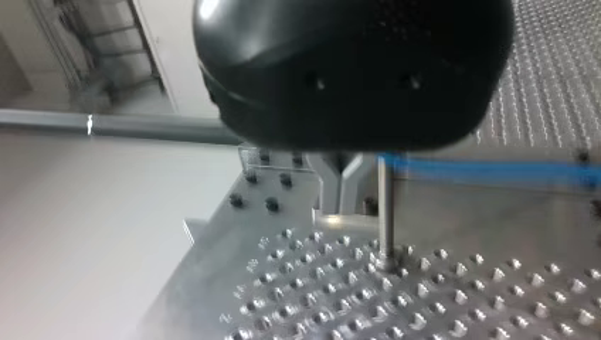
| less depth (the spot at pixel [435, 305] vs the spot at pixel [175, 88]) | The spot at pixel [435, 305]. |
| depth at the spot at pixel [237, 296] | 25.6 cm. |
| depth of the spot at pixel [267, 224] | 30.5 cm. |
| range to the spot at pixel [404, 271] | 25.6 cm. |
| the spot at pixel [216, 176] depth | 41.2 cm. |
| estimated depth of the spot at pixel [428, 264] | 25.8 cm. |
